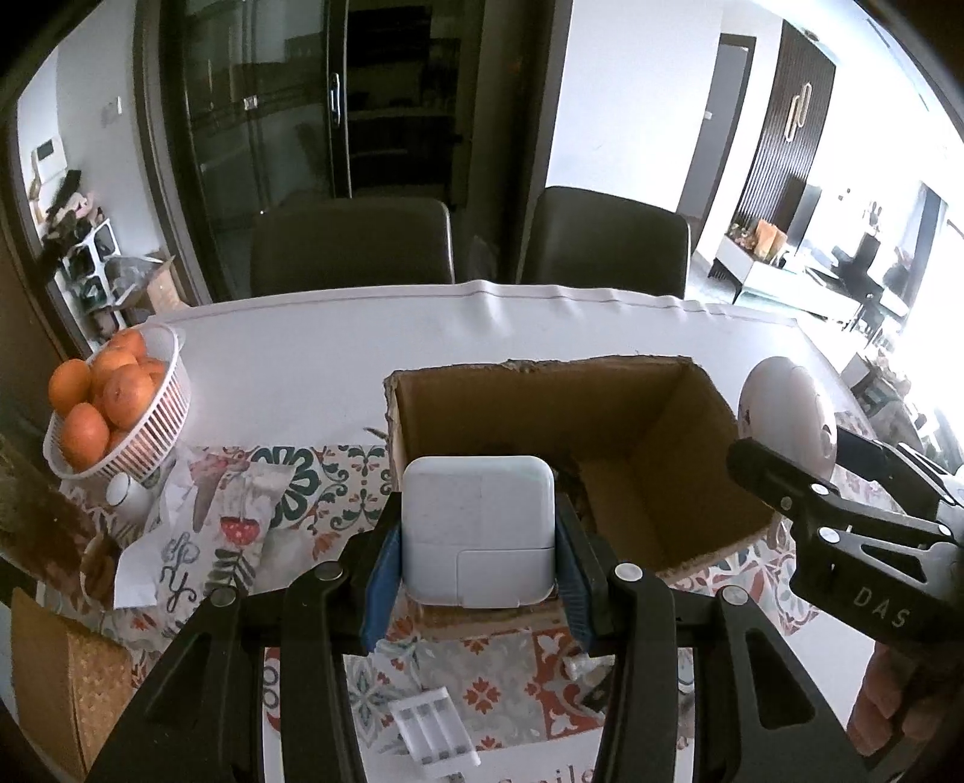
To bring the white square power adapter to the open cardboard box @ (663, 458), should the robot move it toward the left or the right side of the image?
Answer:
right
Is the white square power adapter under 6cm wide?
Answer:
yep
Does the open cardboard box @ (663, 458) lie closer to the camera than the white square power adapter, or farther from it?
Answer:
farther
